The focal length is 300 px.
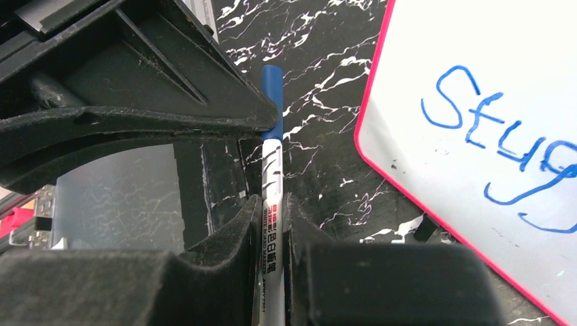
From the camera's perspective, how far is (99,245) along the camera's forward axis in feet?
1.75

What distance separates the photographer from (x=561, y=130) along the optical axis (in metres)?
0.16

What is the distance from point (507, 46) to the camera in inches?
6.37

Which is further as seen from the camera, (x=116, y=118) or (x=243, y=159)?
(x=243, y=159)

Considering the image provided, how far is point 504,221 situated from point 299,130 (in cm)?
24.3

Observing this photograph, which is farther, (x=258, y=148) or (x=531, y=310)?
(x=258, y=148)

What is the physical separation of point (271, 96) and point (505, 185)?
16.8 cm

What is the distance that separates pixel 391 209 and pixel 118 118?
0.27 meters

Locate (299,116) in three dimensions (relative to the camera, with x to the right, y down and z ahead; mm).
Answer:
(13, -66, 394)

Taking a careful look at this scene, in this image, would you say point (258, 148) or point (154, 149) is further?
point (154, 149)

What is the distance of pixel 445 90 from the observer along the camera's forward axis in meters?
0.20

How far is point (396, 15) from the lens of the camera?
0.21 meters

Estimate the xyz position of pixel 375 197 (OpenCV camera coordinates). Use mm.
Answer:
(93, 35, 318)

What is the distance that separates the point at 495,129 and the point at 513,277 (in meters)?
0.12

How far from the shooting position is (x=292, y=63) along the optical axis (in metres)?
0.42

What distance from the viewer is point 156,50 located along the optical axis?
0.12m

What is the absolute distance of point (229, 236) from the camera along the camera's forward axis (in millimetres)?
91
